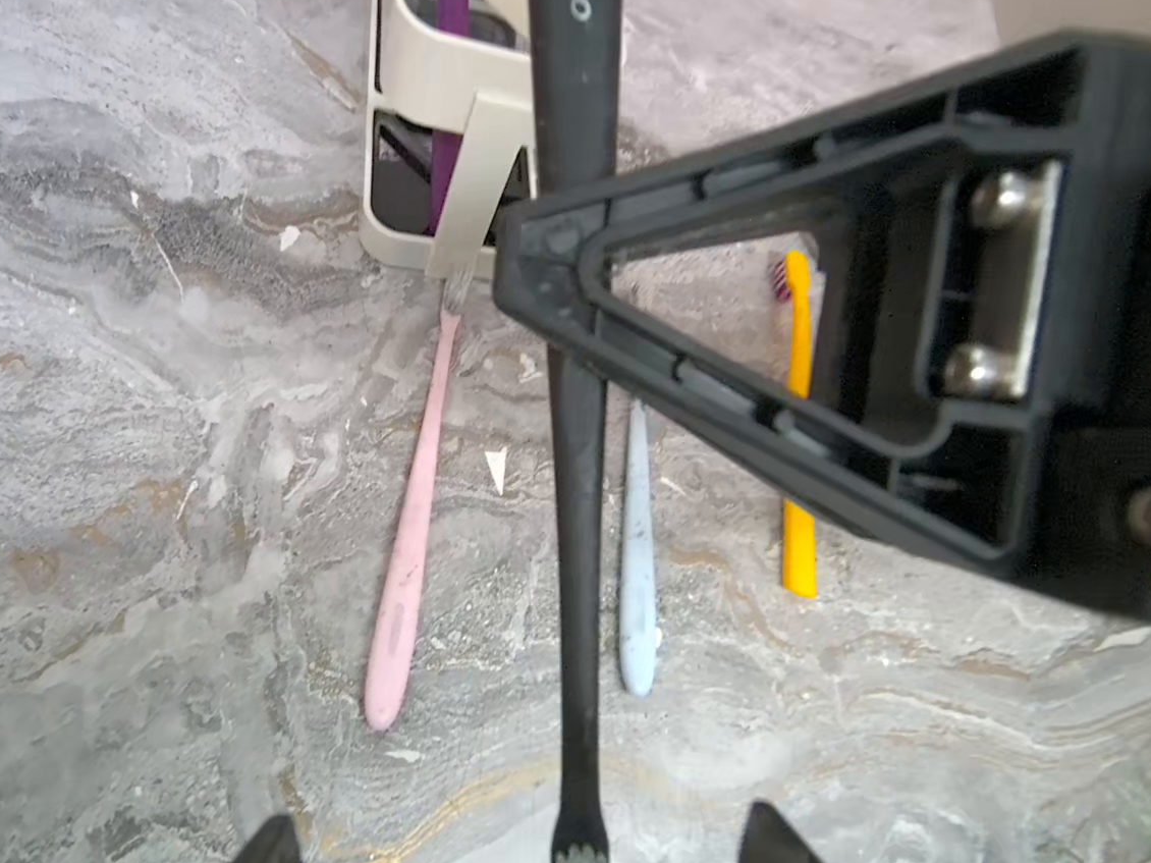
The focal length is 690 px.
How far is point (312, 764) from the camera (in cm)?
23.6
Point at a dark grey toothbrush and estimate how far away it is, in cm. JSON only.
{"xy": [574, 74], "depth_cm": 10.0}
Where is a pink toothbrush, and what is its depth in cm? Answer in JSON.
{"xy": [391, 648], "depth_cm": 24.7}
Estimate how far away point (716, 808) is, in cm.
27.2
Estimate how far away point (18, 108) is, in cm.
28.4
